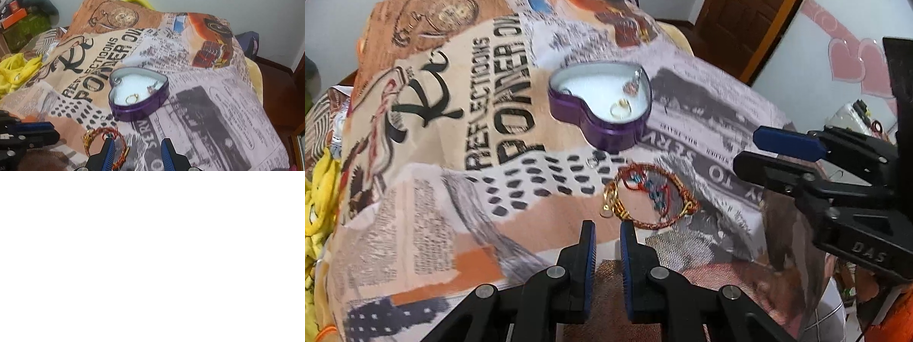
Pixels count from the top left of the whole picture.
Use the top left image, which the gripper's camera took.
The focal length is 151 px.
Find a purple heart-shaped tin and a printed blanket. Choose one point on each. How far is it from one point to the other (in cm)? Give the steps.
Purple heart-shaped tin: pixel (141, 111), depth ≈ 21.2 cm
Printed blanket: pixel (214, 103), depth ≈ 22.5 cm
Difference in the image plane ≈ 12.2 cm
Depth difference = 22.5 - 21.2 = 1.3 cm
Straight-line distance = √(difference in the image plane² + depth difference²) = √(12.2² + 1.3²) = 12.3 cm
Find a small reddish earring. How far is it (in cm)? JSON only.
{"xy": [152, 89], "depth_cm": 22.7}
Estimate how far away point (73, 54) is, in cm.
32.9
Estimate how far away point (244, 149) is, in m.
0.164
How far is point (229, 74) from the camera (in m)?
0.292
